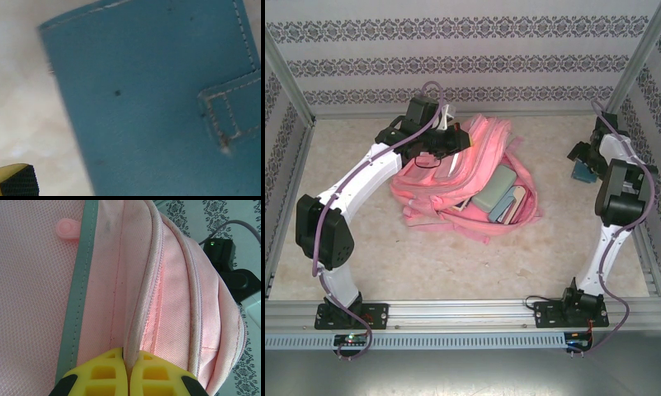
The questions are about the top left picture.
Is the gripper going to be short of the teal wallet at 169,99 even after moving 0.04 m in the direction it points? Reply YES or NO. NO
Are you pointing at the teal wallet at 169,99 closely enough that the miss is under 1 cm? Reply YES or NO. NO
